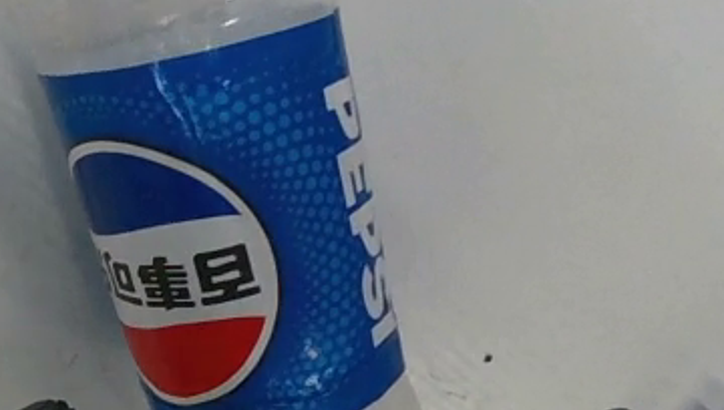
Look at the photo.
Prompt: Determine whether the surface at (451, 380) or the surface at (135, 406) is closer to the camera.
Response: It looks like the surface at (135, 406) is nearer.

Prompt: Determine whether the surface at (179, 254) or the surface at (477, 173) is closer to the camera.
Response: It looks like the surface at (179, 254) is nearer.

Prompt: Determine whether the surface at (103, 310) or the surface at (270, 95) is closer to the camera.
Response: It looks like the surface at (270, 95) is nearer.

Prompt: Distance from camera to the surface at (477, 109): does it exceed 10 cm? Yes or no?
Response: yes

